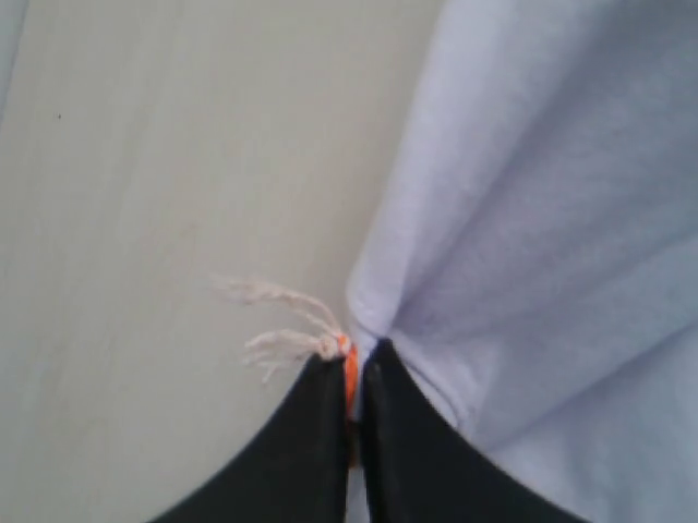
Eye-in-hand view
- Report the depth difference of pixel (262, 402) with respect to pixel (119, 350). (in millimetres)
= -47
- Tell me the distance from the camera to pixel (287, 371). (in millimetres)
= 225
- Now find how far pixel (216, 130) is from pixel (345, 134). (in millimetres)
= 64
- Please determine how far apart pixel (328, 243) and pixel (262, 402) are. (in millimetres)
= 81
